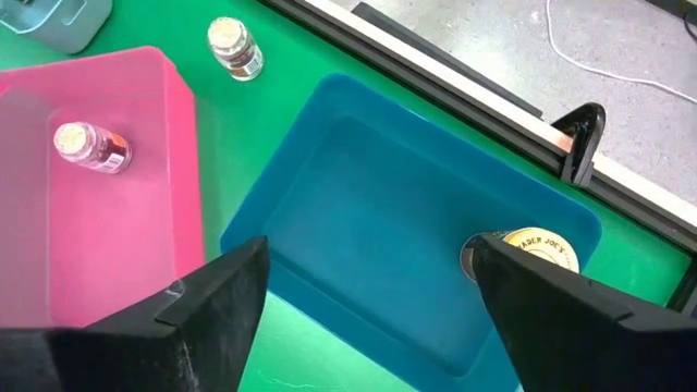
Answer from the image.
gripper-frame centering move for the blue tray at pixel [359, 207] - 0.2 centimeters right; 8.0 centimeters down.
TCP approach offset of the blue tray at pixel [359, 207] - 22.8 centimeters.
